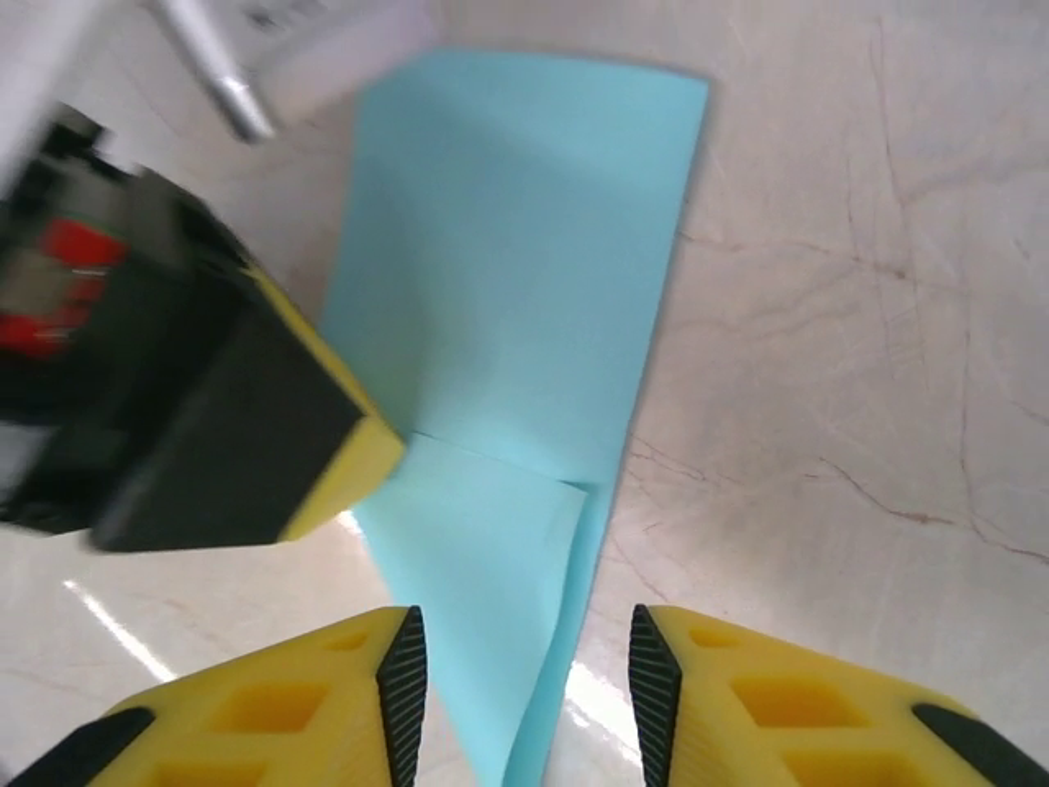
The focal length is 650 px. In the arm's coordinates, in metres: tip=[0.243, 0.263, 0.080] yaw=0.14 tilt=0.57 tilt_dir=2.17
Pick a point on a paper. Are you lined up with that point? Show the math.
Paper: pixel (518, 181)
Spot straight below the gripper: (604, 548)
Gap right in the picture ~ -0.020 m
Gap up in the picture ~ 0.095 m
Picture right, in the arm's axes = (cos(yaw), sin(yaw)) = (cos(0.14), sin(0.14)) = (0.990, 0.140)
Picture up, in the arm's axes = (-sin(yaw), cos(yaw)) = (-0.140, 0.990)
Move = gap right * picture right + gap up * picture up = -0.020 * (0.990, 0.140) + 0.095 * (-0.140, 0.990) = (-0.033, 0.091) m
Goal = tip + move = (0.243, 0.263) + (-0.033, 0.091) = (0.210, 0.354) m
Distance to move = sqrt((-0.033)**2 + 0.091**2) = 0.097 m
Lined up (within 0.02 m)? 0.097 >= 0.02, so no
